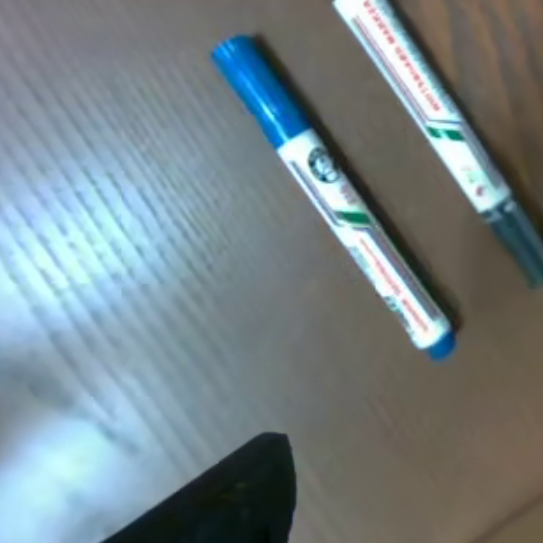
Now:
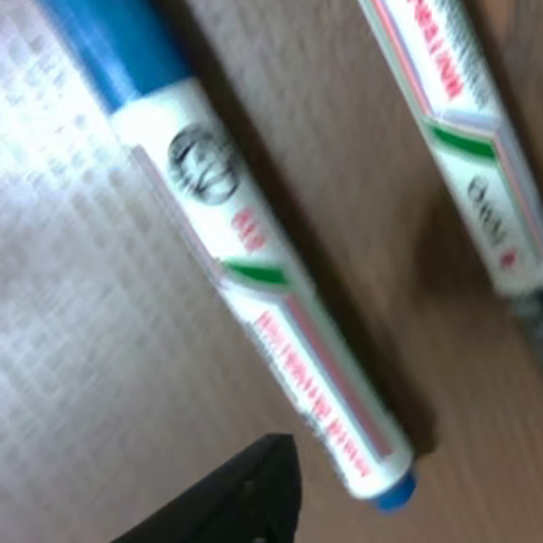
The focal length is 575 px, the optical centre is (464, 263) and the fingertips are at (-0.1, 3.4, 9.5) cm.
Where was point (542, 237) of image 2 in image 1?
[495, 176]
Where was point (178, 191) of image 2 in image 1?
[314, 178]
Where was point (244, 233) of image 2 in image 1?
[346, 196]
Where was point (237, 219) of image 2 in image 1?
[342, 189]
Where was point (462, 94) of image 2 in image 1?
[441, 110]
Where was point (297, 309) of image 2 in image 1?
[376, 235]
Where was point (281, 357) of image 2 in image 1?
[373, 261]
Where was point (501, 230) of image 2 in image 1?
[473, 175]
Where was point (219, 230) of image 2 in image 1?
[335, 195]
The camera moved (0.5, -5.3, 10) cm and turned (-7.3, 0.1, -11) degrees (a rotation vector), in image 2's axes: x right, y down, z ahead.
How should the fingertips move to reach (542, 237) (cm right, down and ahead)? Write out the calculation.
In image 1: (495, 176)
Lens distortion: small
With the camera's turn undone = (495, 176) rotated by (7.3, -0.1, 11) degrees = (518, 107)
Disparity in y = 107 - 237 = -130 px
Pixels from centre = 107 - 263 = -156 px
Depth = (focal length * move down - pixels from centre * move ahead) / disparity = (575 * (-5.3) - (-156) * 10) / (-130) = (-3047.5 - (-1560)) / (-130) = -1487.5 / (-130) = 11.4 cm
Right of the camera = (x - centre x) * depth / focal length = (542 - 464) * 11.4 / 575 = 1.5 cm
Down from the camera = (y - centre y) * depth / focal length = (237 - 263) * 11.4 / 575 = -0.5 cm
From the fingertips = (right, down, depth) - fingertips = (1.5, -0.5, 11.4) - (-0.1, 3.4, 9.5) = (1.6, -3.9, 1.9) cm
Between the fingers? no
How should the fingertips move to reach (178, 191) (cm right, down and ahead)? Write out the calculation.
In image 1: (314, 178)
Lens distortion: small
With the camera's turn undone = (314, 178) rotated by (7.3, -0.1, 11) degrees = (335, 73)
Disparity in x = 335 - 178 = 157 px
Pixels from centre = 335 - 464 = -129 px
Depth = (focal length * move right - pixels from centre * move ahead) / disparity = (575 * 0.5 - (-129) * 10) / 157 = (287.5 - (-1290)) / 157 = 1577.5 / 157 = 10.0 cm
Right of the camera = (x - centre x) * depth / focal length = (178 - 464) * 10.0 / 575 = -5.0 cm
Down from the camera = (y - centre y) * depth / focal length = (191 - 263) * 10.0 / 575 = -1.3 cm
From the fingertips = (right, down, depth) - fingertips = (-5.0, -1.3, 10.0) - (-0.1, 3.4, 9.5) = (-4.9, -4.7, 0.5) cm
Between the fingers? no
